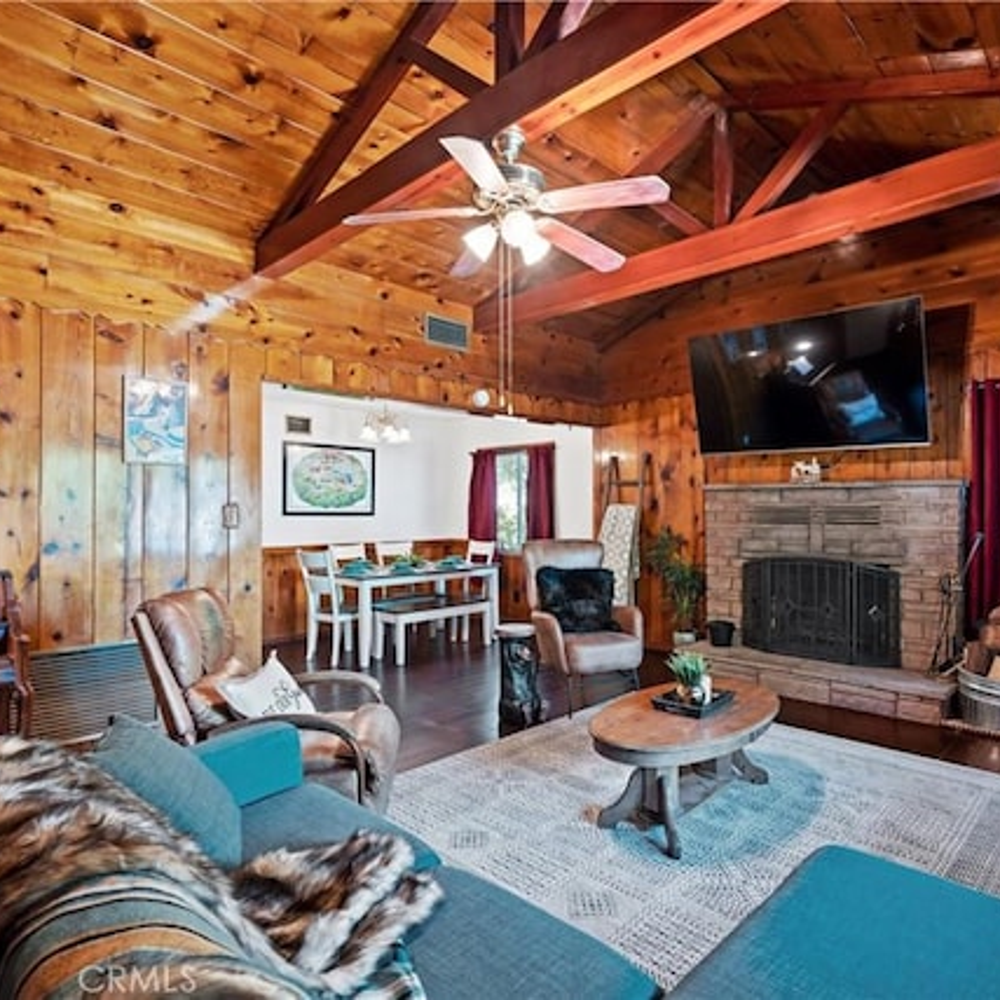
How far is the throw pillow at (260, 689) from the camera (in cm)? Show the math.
Edge pixels: (232, 712), (295, 678)
Physical span ≈ 26.9 cm
Span in pixels = √((295 − 232)² + (712 − 678)²) = 72 px
Focal length ≈ 680 px
Distance from the camera = focal length × physical span ÷ span in pixels = 680 × 26.9 ÷ 72 = 254.1 cm
